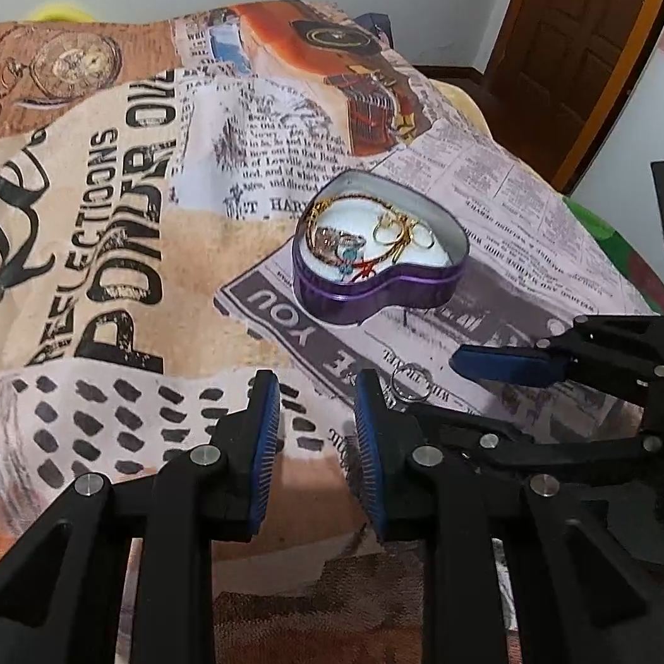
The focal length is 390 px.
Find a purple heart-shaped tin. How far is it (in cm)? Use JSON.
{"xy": [369, 297], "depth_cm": 20.3}
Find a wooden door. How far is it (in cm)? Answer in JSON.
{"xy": [589, 4], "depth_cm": 109.3}
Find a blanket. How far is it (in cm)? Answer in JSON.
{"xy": [115, 230], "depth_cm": 18.9}
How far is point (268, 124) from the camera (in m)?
0.297
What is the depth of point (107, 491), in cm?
6.4
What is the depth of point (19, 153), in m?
0.221
